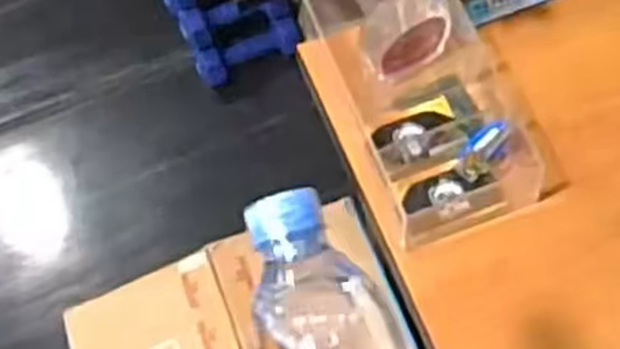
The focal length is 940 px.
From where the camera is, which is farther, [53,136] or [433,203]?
[53,136]

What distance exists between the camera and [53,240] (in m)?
1.840

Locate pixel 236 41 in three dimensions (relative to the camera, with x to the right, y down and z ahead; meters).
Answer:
(-0.143, -0.262, 1.867)

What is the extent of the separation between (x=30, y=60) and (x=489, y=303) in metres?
1.469

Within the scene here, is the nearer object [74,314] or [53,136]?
[74,314]

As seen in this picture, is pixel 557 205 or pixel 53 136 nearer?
pixel 557 205

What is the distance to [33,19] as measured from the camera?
2.031 m

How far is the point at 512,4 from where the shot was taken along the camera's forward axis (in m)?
0.919

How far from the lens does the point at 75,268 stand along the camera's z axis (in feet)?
5.966

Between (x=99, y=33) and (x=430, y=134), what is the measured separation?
4.319ft

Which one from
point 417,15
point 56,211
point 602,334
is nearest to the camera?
point 602,334

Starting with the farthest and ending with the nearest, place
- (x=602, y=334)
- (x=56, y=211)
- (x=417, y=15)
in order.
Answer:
(x=56, y=211) → (x=417, y=15) → (x=602, y=334)

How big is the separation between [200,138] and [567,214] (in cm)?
121.9

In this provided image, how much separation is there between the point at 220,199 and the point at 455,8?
107.4 cm

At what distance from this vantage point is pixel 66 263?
182.3 cm

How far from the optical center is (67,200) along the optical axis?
188.2 centimetres

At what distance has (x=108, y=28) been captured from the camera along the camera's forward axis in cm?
201.5

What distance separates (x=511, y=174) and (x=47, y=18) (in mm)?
1446

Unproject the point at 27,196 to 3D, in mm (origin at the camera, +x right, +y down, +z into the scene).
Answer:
(-542, 41, 1872)

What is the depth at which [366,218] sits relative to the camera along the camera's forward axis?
0.863 meters

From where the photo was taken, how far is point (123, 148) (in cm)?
192.2

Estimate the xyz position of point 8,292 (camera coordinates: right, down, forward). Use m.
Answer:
(-0.550, 0.214, 1.790)

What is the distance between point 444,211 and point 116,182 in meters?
1.201
